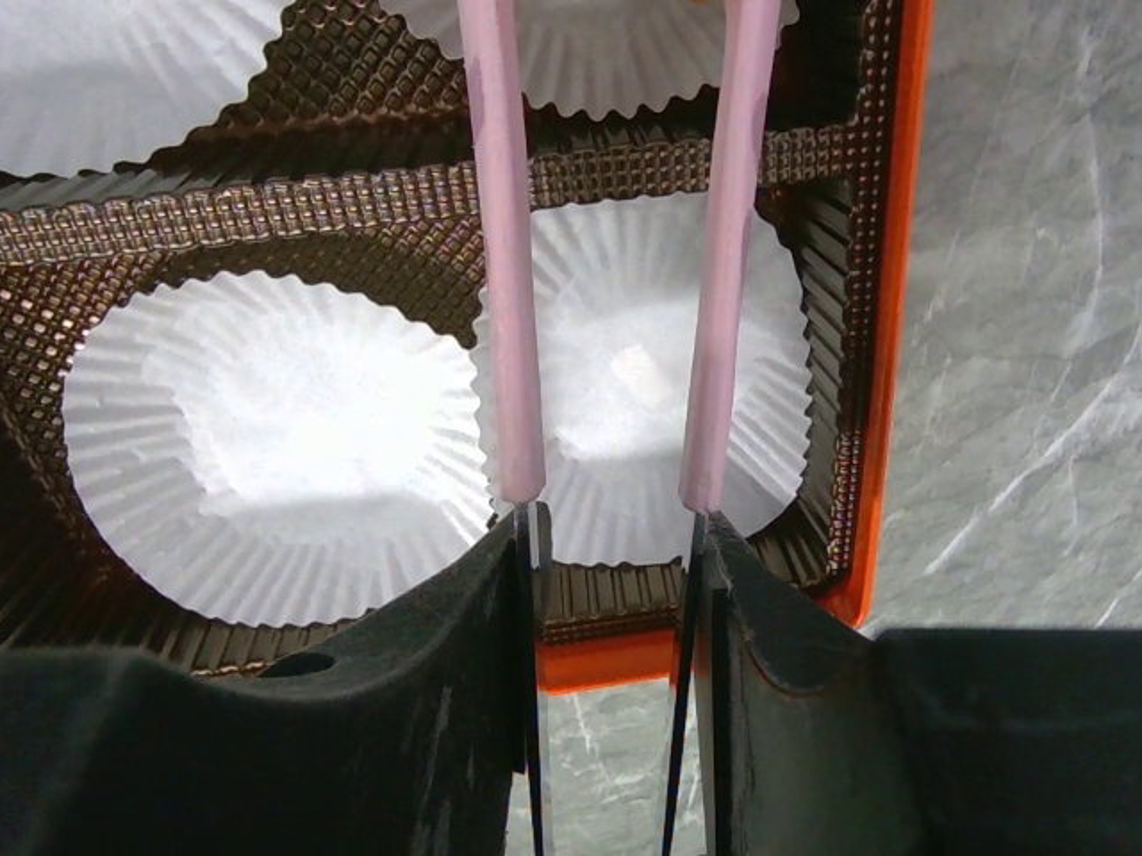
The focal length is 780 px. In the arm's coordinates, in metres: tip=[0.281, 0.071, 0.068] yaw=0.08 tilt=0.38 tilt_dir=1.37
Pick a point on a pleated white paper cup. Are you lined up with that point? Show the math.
Pleated white paper cup: at (268, 409)
Spot straight below the gripper: (608, 391)
Error right in the image: about -0.082 m
Error up in the image: about 0.002 m
Image right, in the arm's axes = (cos(yaw), sin(yaw)) = (cos(0.08), sin(0.08)) = (0.997, 0.080)
Image up, in the arm's axes = (-sin(yaw), cos(yaw)) = (-0.080, 0.997)
Move = error right * image right + error up * image up = -0.082 * (0.997, 0.080) + 0.002 * (-0.080, 0.997) = (-0.082, -0.005) m
New position = tip + move = (0.281, 0.071) + (-0.082, -0.005) = (0.199, 0.066) m
Length of the move = sqrt((-0.082)^2 + (-0.005)^2) = 0.082 m
Lined up (within 0.02 m)? 0.082 >= 0.02, so no
